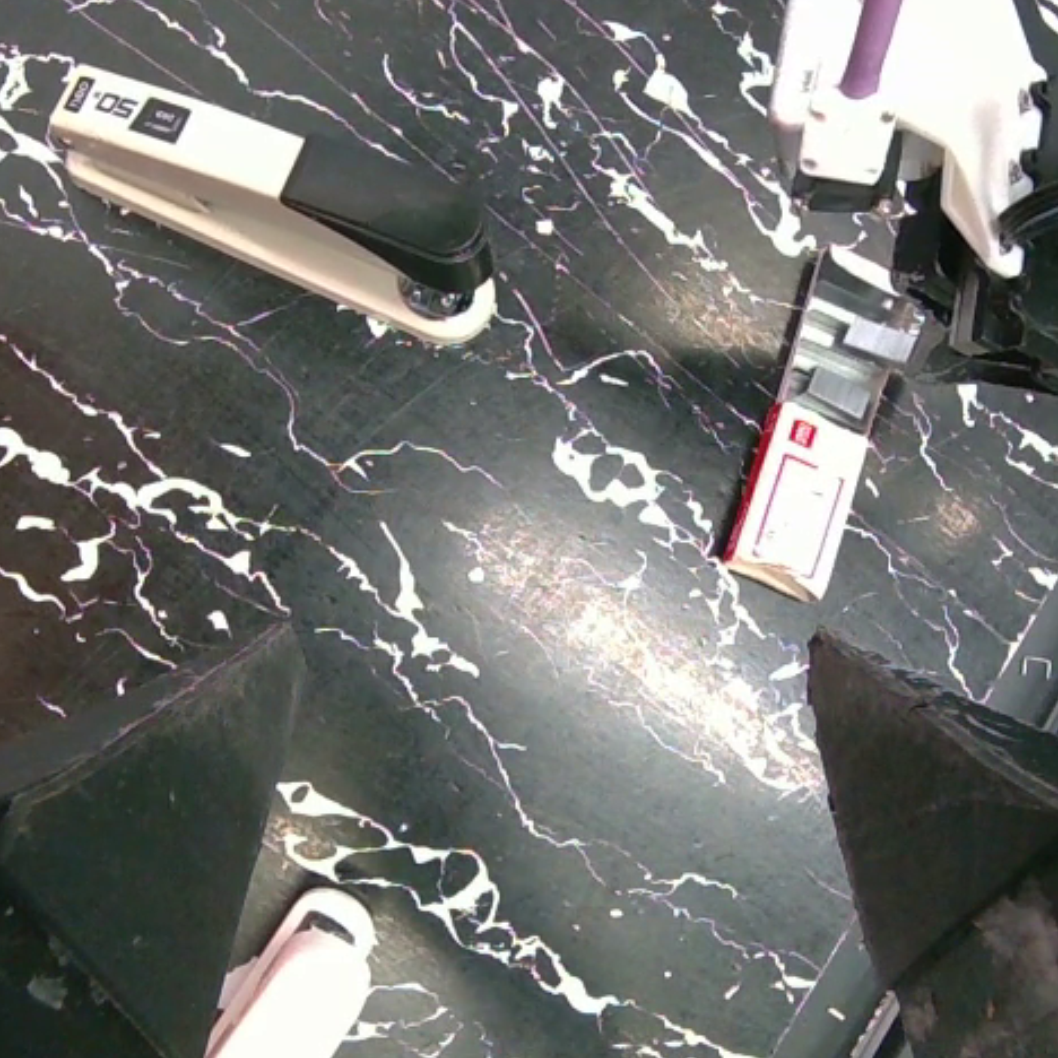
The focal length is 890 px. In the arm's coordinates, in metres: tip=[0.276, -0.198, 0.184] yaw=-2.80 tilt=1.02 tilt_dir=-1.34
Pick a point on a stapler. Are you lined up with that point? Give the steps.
Stapler: at (337, 218)
Spot straight below the gripper: (461, 657)
Gap right in the picture ≈ -0.048 m
Gap up in the picture ≈ 0.132 m
Picture right, in the arm's axes = (cos(yaw), sin(yaw)) = (cos(-2.80), sin(-2.80)) = (-0.942, -0.335)
Picture up, in the arm's axes = (-sin(yaw), cos(yaw)) = (0.335, -0.942)
Move = gap right × picture right + gap up × picture up = -0.048 × (-0.942, -0.335) + 0.132 × (0.335, -0.942) = (0.089, -0.108) m
Target = tip + move = (0.276, -0.198) + (0.089, -0.108) = (0.365, -0.306) m
Distance to move = √(0.089² + (-0.108)²) = 0.140 m
Lined up (within 0.02 m)? 0.140 ≥ 0.02, so no
